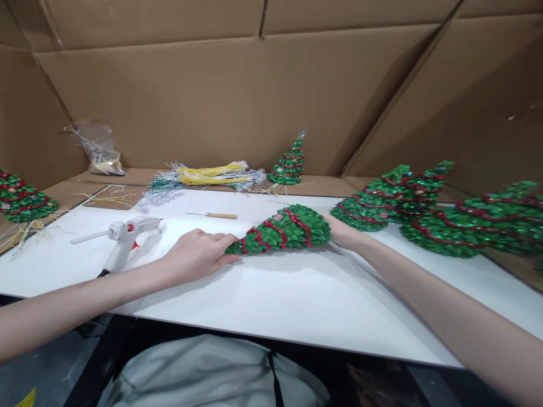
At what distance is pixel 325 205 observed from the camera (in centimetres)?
54.5

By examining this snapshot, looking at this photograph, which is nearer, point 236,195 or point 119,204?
point 119,204

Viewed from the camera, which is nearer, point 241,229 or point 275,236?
point 275,236

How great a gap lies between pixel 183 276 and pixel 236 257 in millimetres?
95

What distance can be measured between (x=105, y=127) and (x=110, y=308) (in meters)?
0.69

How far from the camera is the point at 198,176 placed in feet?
1.62

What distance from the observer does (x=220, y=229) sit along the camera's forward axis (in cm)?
37.4

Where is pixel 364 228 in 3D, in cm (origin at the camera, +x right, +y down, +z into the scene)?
(17.6, 6.8, 47.0)

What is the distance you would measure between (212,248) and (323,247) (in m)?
0.24

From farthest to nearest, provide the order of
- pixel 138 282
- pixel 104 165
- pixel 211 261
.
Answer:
pixel 104 165
pixel 211 261
pixel 138 282

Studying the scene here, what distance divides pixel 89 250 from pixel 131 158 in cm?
48.4

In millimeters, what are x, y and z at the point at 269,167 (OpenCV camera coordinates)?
(-10, -168, 669)

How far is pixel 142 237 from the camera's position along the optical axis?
0.29 metres

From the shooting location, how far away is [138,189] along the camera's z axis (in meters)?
0.44

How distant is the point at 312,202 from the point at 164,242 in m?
0.41

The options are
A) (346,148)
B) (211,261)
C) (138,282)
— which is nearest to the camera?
(138,282)

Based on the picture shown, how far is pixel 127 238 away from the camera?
21.8cm

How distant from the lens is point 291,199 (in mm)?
545

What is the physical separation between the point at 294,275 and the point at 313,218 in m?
0.13

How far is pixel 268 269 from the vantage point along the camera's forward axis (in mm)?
316

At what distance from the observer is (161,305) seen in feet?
0.67

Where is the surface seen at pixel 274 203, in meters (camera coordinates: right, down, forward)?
(0.006, 0.000, 0.514)

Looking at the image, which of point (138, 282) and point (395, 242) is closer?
point (138, 282)
